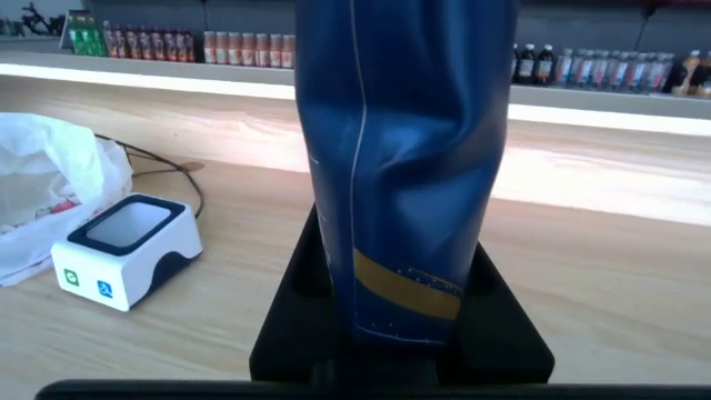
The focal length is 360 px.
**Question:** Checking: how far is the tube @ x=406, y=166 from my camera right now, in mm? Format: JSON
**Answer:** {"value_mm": 54}

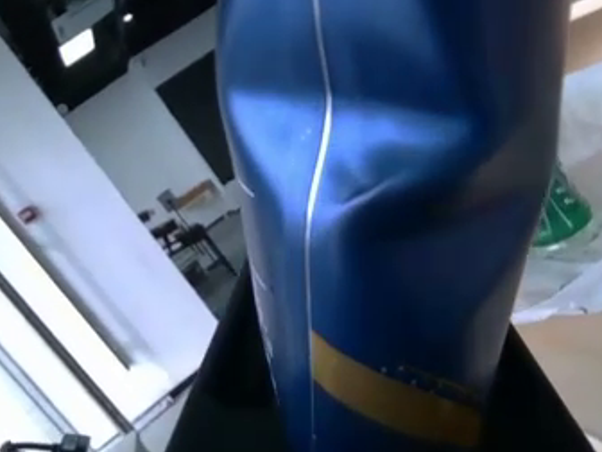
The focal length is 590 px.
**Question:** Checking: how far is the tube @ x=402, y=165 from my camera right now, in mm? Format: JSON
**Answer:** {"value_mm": 51}

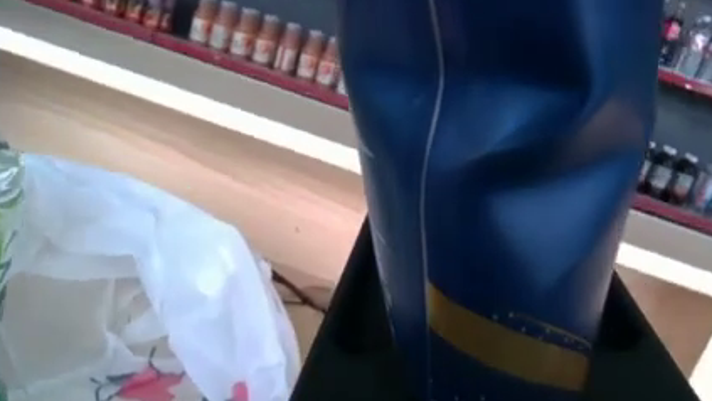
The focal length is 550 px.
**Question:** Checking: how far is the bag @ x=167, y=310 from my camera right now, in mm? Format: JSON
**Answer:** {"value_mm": 435}

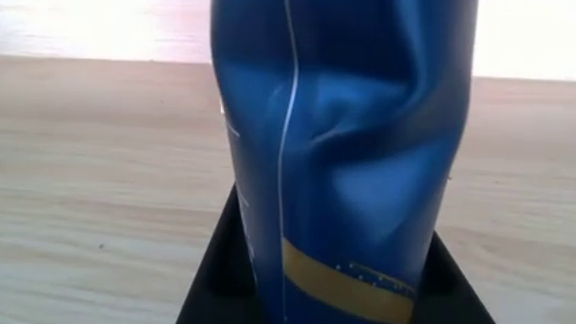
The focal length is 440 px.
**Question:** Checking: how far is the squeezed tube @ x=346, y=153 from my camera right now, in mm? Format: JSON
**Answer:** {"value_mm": 55}

